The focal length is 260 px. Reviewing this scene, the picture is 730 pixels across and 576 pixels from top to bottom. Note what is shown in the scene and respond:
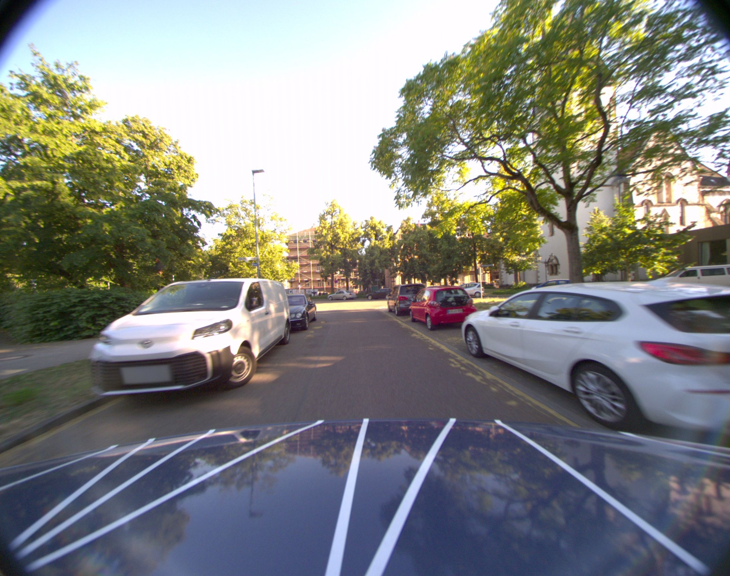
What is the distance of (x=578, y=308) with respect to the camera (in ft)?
10.1

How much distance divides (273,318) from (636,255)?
19977mm

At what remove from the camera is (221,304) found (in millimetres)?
5590

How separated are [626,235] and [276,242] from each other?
28.1 m

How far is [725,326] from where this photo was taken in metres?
2.31

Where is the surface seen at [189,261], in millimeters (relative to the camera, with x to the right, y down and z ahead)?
(-11121, -1844, 16133)

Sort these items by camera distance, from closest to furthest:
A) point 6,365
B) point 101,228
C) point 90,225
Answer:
point 6,365
point 101,228
point 90,225

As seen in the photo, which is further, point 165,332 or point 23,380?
point 23,380

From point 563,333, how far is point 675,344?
1199 mm

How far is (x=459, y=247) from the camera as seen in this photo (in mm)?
32103

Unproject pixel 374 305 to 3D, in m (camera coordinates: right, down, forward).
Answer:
(0.73, 1.40, 23.70)

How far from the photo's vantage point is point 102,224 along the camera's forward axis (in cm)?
1038

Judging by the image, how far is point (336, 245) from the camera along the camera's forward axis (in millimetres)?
46082

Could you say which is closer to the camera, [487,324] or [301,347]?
[487,324]

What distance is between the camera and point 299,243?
65037mm

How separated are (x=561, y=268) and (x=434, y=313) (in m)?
33.1

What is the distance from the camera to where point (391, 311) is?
50.5 feet

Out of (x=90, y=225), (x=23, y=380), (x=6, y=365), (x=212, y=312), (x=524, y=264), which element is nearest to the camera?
(x=212, y=312)

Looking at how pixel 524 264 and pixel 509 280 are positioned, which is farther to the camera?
pixel 509 280

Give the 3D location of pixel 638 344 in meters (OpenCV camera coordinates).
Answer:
(2.51, 0.50, 2.36)

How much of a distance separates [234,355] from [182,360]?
0.73 meters

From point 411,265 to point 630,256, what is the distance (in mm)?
25535

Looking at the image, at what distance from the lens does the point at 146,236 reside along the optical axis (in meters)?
11.1
